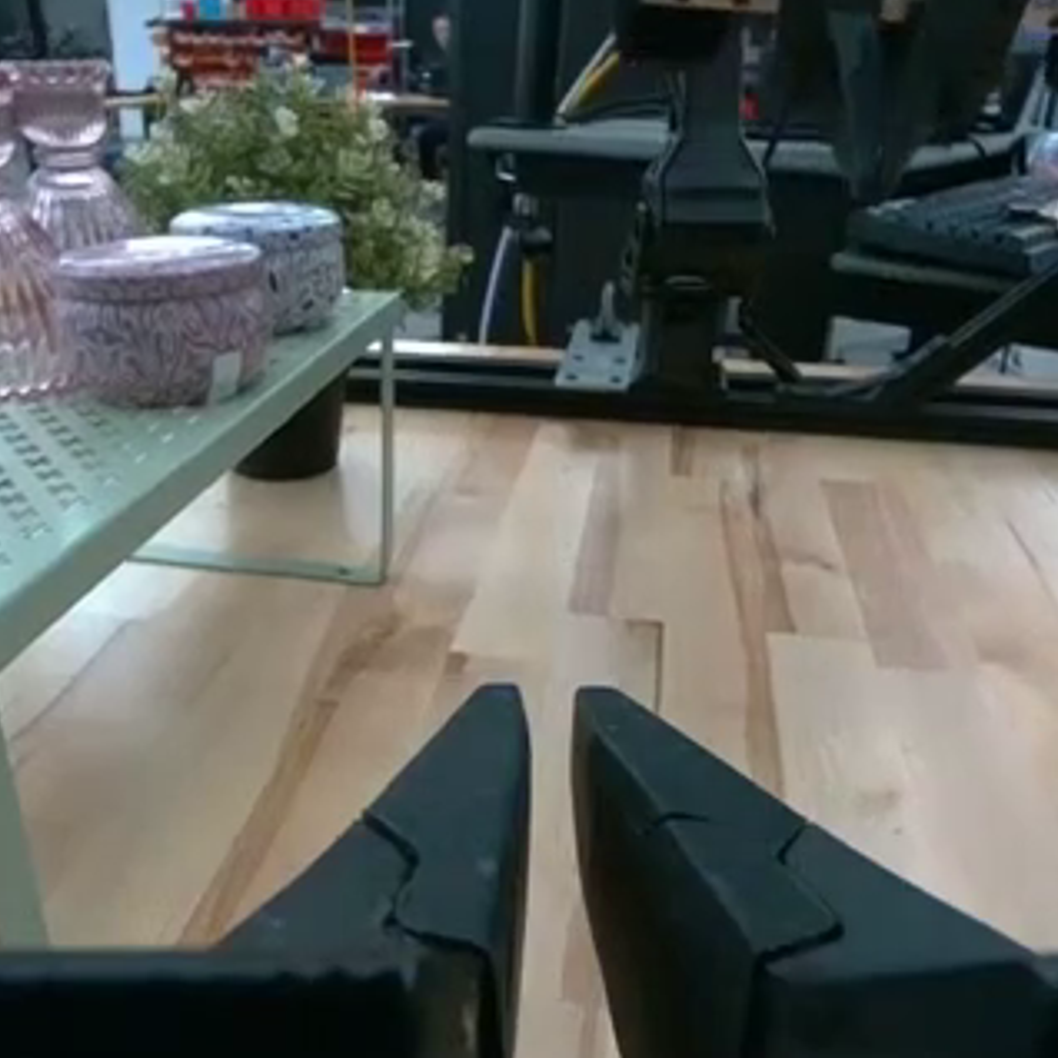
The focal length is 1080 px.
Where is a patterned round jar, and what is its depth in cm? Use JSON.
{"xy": [161, 297], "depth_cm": 31.5}
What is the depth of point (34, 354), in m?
0.335
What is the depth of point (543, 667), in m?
0.446
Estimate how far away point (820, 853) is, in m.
0.070
